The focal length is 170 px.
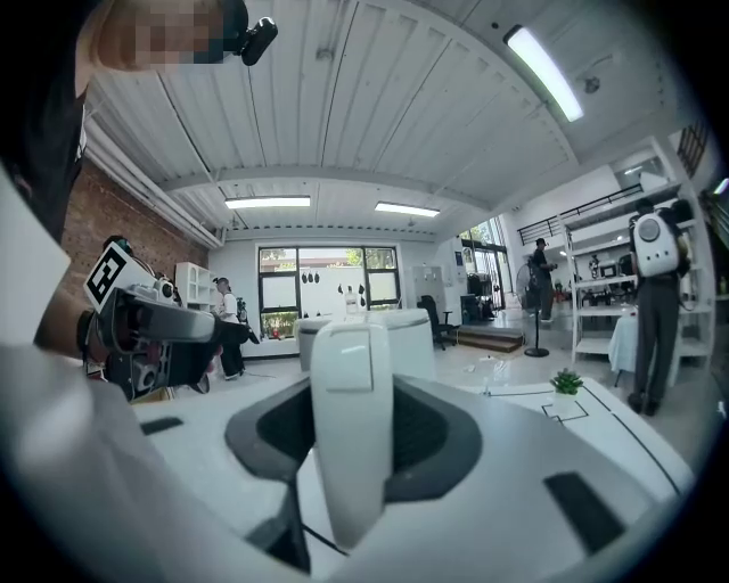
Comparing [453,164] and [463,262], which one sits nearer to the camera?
[453,164]

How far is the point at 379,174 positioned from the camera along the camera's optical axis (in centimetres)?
216.7

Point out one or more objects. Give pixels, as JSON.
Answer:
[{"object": "handle", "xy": [352, 397]}]

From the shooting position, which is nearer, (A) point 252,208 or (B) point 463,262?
(A) point 252,208

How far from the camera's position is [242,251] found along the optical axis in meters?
3.46

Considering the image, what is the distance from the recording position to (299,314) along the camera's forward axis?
12.872 feet

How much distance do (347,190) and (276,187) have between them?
1.12m

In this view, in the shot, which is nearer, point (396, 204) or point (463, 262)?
point (396, 204)

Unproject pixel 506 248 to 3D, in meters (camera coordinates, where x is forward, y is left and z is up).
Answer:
(4.874, -5.343, 1.504)

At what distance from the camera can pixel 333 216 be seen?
3375 mm

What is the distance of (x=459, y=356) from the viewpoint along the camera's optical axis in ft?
8.36

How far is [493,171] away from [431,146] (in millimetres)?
1226

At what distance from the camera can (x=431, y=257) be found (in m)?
4.49

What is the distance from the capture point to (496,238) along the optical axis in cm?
496.7

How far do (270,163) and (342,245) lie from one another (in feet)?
8.59

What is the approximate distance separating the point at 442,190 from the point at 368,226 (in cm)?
185.9

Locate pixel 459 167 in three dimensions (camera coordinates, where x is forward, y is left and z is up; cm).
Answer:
(195.5, -150.4, 178.6)

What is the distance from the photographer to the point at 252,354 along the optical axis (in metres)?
3.26
